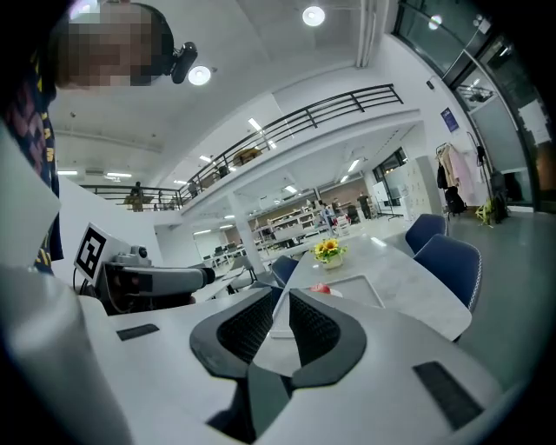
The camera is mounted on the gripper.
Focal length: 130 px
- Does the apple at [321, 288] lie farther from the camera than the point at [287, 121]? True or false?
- false
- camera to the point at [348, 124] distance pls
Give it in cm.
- Approximately 222.9 centimetres.
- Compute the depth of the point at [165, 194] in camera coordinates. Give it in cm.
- The depth is 376.7 centimetres.
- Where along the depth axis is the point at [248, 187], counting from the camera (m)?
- Looks like 3.682 metres.
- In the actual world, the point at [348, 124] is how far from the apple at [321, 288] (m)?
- roughly 3.278 metres
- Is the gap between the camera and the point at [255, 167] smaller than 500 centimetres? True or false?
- true
